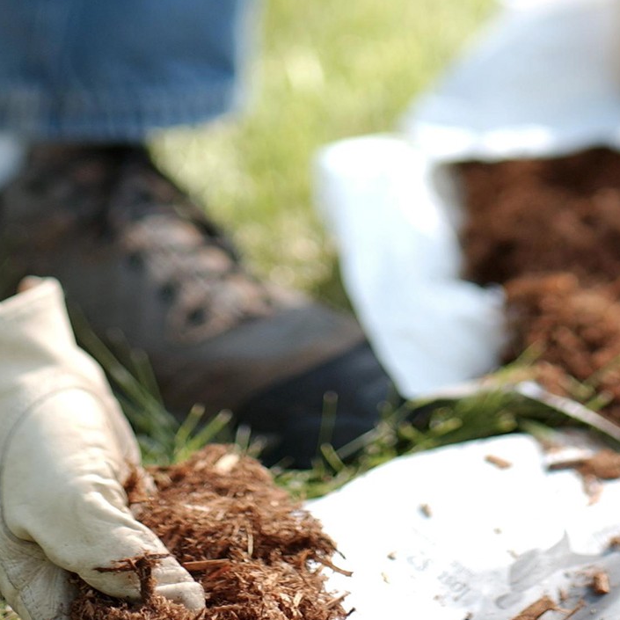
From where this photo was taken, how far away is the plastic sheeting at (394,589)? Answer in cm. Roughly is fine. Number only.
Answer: 99
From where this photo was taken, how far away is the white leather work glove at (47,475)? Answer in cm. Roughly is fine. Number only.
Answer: 93
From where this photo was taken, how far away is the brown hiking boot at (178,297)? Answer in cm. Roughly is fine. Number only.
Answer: 121
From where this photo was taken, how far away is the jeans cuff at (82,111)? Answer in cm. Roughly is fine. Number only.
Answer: 127
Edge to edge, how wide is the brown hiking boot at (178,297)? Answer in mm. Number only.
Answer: 93
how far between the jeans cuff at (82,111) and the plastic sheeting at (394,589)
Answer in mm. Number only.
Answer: 431
